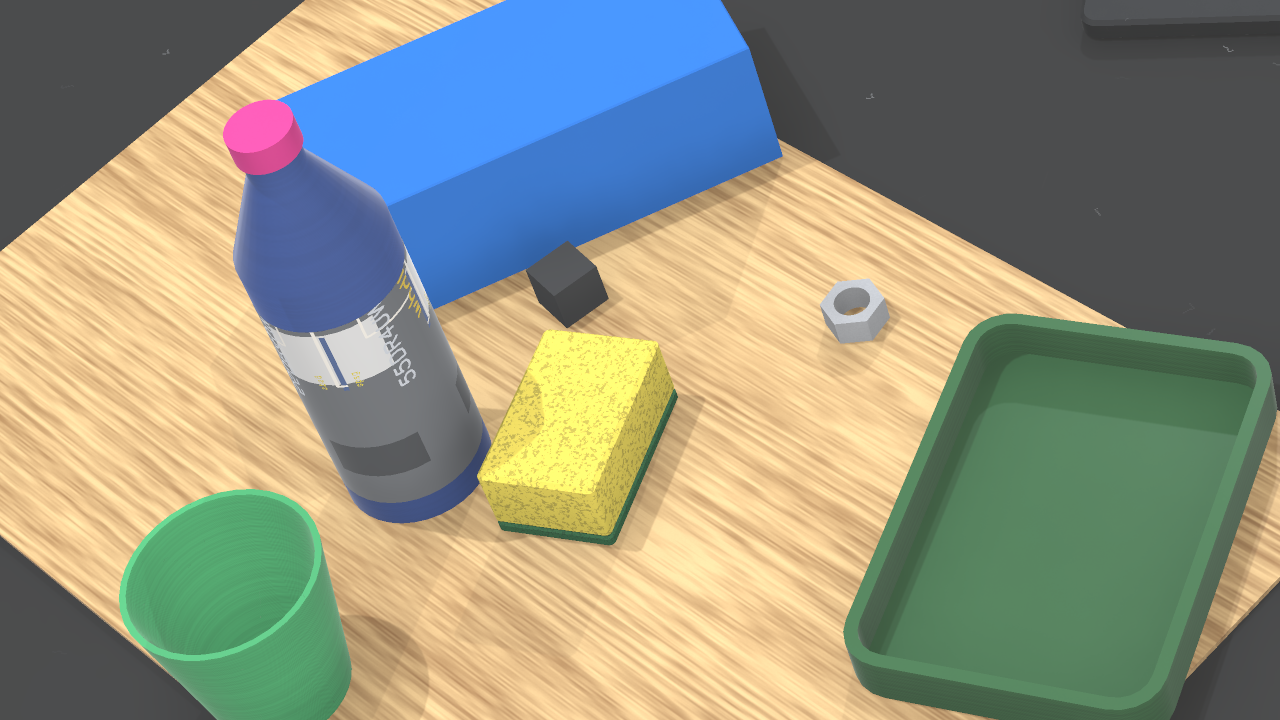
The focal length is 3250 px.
distance from camera to the bottle at (352, 324)?
~4.5 feet.
distance from camera to the point at (318, 593)?
~4.4 feet.
distance from camera to the block at (567, 284)?
~4.9 feet.
distance from camera to the box at (541, 128)?
~4.9 feet.
